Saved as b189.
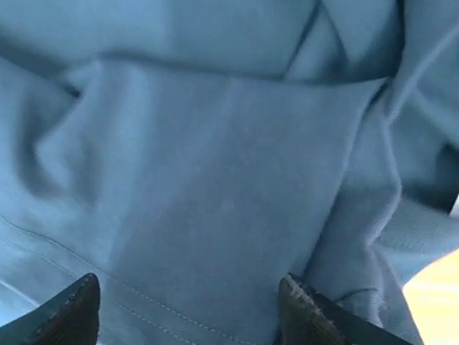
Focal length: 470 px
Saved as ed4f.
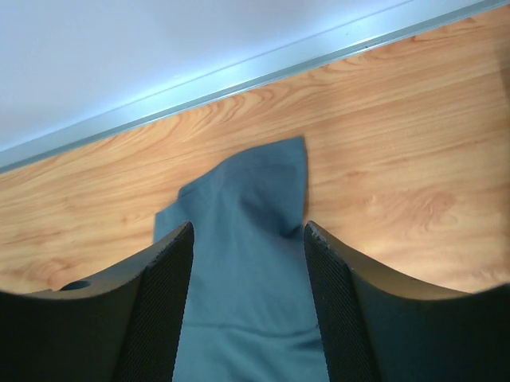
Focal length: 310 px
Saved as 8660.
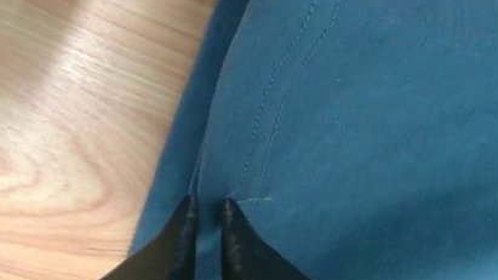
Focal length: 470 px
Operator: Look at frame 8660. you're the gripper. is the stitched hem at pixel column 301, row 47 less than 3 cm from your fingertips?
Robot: No
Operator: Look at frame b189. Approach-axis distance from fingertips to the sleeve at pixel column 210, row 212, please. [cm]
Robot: 2.8 cm
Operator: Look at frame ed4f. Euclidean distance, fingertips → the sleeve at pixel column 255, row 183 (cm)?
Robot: 13.6 cm
